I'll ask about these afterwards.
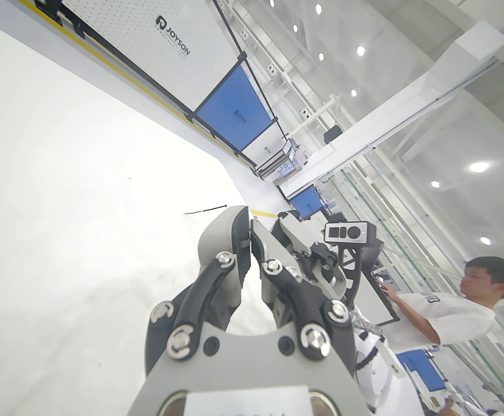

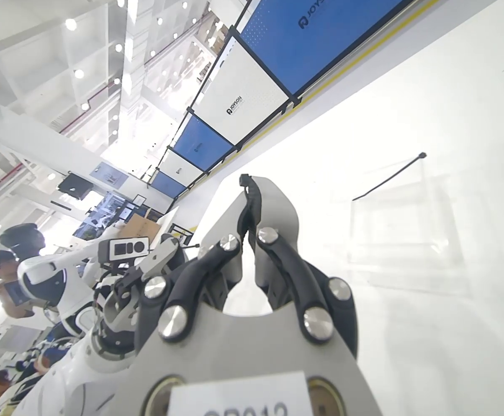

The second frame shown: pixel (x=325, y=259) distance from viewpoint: 25 cm
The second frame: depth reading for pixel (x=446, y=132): 21 cm
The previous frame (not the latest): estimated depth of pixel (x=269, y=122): 299 cm
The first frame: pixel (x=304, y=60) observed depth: 425 cm
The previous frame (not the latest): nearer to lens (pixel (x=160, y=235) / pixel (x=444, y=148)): Pixel (x=160, y=235)
